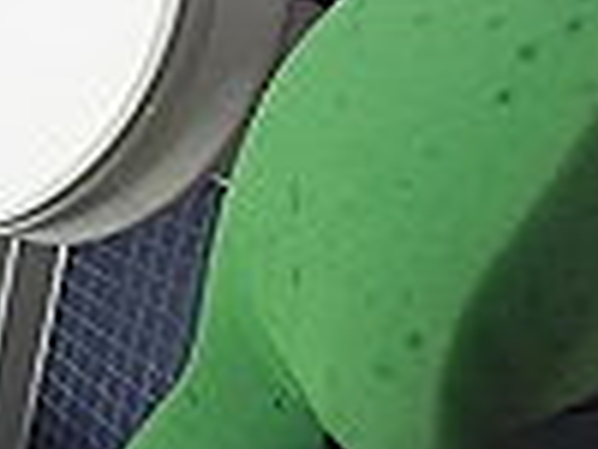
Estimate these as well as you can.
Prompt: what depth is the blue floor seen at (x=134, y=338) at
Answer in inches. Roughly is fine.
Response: About 38 in

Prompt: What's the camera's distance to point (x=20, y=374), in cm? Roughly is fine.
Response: About 107 cm

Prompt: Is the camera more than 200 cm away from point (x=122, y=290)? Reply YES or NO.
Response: NO

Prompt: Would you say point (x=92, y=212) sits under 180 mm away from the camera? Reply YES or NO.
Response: NO

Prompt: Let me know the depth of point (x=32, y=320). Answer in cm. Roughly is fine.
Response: About 105 cm

